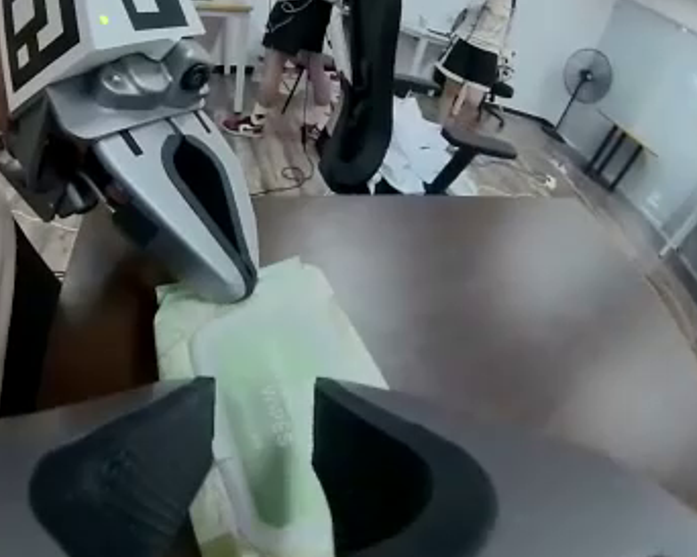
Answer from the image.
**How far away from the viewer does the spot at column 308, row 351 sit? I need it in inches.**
It's about 6.1 in away.

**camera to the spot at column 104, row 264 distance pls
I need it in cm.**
Estimated at 19.3 cm.

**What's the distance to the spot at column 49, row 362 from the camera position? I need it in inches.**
Looks like 5.5 in.

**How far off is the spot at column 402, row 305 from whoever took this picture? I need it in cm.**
Somewhere near 27.5 cm.

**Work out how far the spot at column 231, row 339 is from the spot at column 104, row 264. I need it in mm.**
Just about 146 mm.

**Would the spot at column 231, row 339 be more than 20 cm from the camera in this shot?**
No

